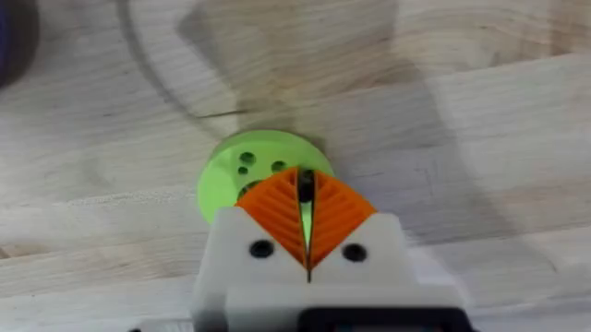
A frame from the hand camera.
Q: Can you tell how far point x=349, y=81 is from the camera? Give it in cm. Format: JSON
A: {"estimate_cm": 19.3}
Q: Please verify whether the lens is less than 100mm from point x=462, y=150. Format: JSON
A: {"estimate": false}
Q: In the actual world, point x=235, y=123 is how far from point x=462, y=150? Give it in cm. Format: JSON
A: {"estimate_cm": 14.6}
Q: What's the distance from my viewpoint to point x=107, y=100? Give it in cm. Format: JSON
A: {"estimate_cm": 19.9}
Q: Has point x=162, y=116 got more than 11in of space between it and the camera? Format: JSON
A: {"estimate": false}
